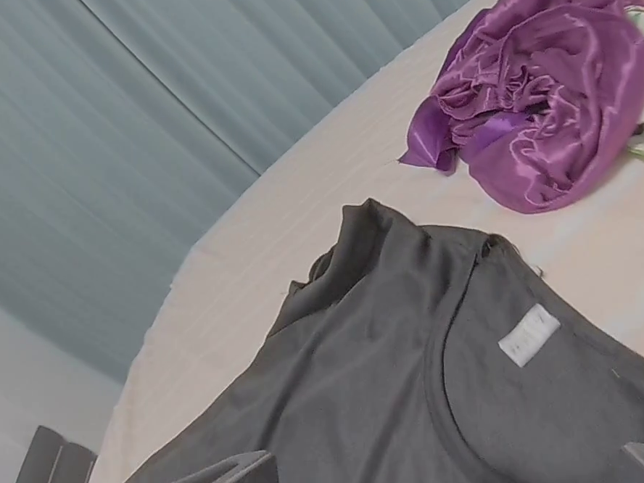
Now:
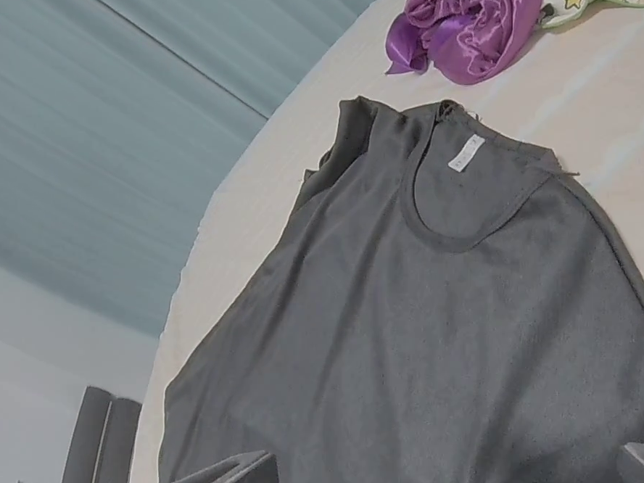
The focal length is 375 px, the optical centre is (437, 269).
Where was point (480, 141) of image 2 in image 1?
[551, 321]
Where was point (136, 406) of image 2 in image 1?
[88, 459]
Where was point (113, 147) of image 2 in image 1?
[96, 178]
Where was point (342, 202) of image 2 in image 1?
[338, 345]
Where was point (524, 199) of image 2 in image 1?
hidden
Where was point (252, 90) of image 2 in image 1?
[245, 140]
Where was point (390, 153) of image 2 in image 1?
[409, 294]
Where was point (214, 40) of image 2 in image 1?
[214, 84]
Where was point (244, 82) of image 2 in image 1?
[240, 131]
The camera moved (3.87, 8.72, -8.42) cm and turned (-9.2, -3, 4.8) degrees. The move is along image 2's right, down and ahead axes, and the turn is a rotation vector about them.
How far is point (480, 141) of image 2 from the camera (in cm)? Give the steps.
In image 1: (551, 321)
Lens distortion: small
With the camera's turn undone = (551, 321) rotated by (9.2, 3, -4.8) degrees = (573, 250)
Parallax in y = 250 − 141 = 109 px
Pixels from centre = 250 − 269 = -19 px
Depth = (focal length × move down − pixels from centre × move ahead) / parallax = (375 × 8.72 − (-19) × (-8.42)) / 109 = (3270 − 159.98) / 109 = 3110.02 / 109 = 28.5 cm
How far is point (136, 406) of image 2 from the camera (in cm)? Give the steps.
In image 1: (88, 459)
Lens distortion: too large to triangulate
Depth by eye ≈ 168.3 cm
